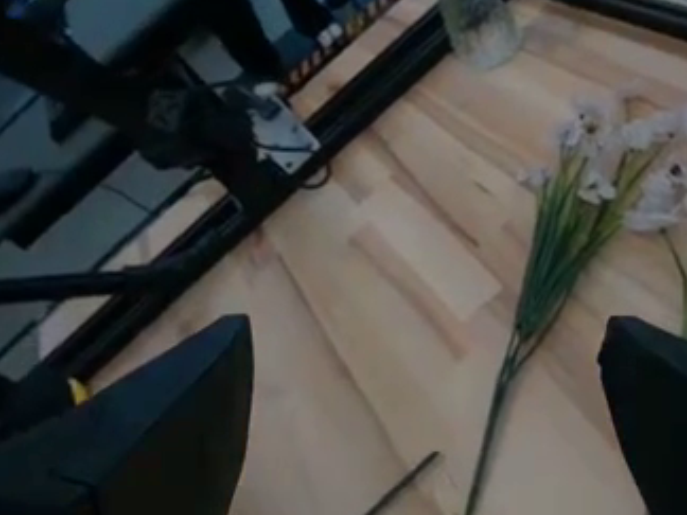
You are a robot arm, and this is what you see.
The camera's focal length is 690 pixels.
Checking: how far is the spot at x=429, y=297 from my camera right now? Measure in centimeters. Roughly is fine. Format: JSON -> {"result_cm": 55}
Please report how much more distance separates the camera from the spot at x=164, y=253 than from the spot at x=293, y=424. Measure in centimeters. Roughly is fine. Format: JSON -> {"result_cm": 25}
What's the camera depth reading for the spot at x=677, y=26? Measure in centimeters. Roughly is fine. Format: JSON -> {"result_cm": 55}
